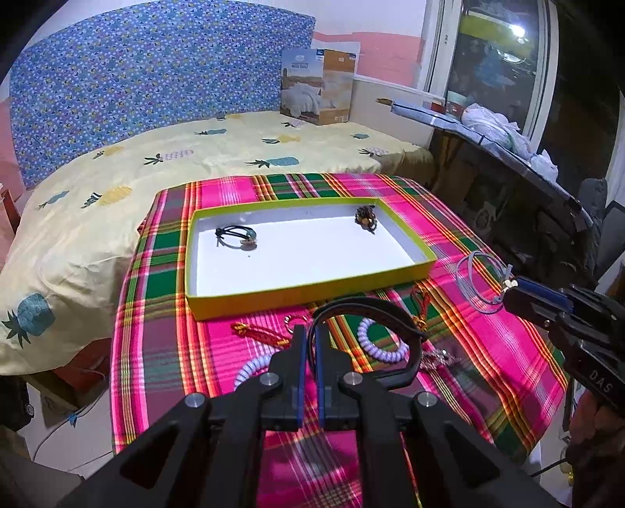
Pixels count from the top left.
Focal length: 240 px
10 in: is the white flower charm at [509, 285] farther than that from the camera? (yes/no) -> No
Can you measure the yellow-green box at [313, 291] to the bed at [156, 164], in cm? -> 78.9
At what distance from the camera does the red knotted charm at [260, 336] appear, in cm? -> 20.5
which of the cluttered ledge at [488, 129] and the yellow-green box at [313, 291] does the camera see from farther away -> cluttered ledge
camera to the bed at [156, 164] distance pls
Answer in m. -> 0.659
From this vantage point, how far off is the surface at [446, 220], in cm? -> 42.1
